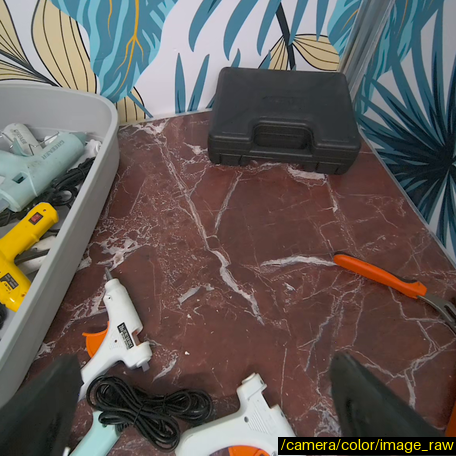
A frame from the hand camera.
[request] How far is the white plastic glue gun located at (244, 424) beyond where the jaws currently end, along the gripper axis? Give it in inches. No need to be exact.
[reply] 3 inches
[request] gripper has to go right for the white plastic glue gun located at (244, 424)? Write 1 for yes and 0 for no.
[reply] 1
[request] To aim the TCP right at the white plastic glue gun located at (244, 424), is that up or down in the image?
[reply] down
